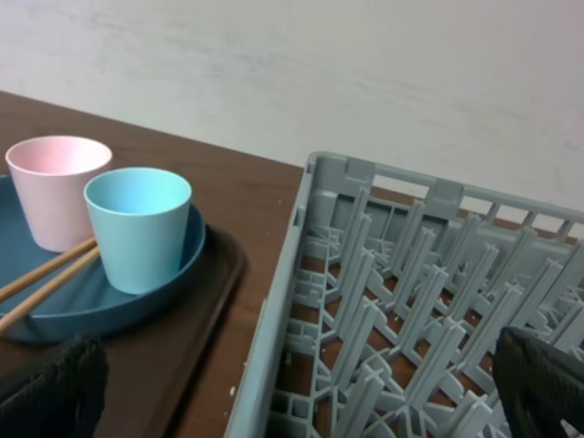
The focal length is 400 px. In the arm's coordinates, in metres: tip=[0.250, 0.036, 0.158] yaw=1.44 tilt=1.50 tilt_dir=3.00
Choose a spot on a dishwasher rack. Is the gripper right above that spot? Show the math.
Dishwasher rack: at (417, 305)
Going straight down, the gripper lands: below the image
Offset right in the image ≈ 0.121 m
Offset up in the image ≈ 0.178 m
Image right, in the arm's axes = (cos(yaw), sin(yaw)) = (cos(1.44), sin(1.44)) = (0.130, 0.991)
Image up, in the arm's axes = (-sin(yaw), cos(yaw)) = (-0.991, 0.130)
Move = offset right × image right + offset up × image up = 0.121 × (0.130, 0.991) + 0.178 × (-0.991, 0.130) = (-0.161, 0.143) m
Goal = tip + move = (0.250, 0.036) + (-0.161, 0.143) = (0.089, 0.179) m
Distance to move = √((-0.161)² + 0.143²) = 0.215 m
Lined up (within 0.02 m)? 0.215 ≥ 0.02, so no
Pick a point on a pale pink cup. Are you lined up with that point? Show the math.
Pale pink cup: at (57, 183)
Going straight down, the gripper lands: below the image
Offset right in the image ≈ -0.165 m
Offset up in the image ≈ 0.200 m
Image right, in the arm's axes = (cos(yaw), sin(yaw)) = (cos(1.44), sin(1.44)) = (0.130, 0.991)
Image up, in the arm's axes = (-sin(yaw), cos(yaw)) = (-0.991, 0.130)
Move = offset right × image right + offset up × image up = -0.165 × (0.130, 0.991) + 0.200 × (-0.991, 0.130) = (-0.220, -0.138) m
Goal = tip + move = (0.250, 0.036) + (-0.220, -0.138) = (0.030, -0.102) m
Distance to move = √((-0.220)² + (-0.138)²) = 0.260 m
Lined up (within 0.02 m)? 0.260 ≥ 0.02, so no
